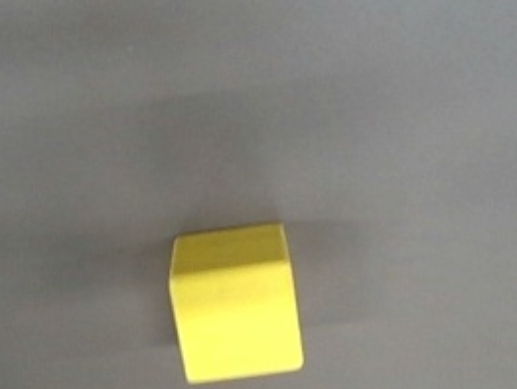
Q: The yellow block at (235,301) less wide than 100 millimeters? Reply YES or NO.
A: YES
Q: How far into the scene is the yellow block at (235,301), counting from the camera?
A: 31.1 centimeters
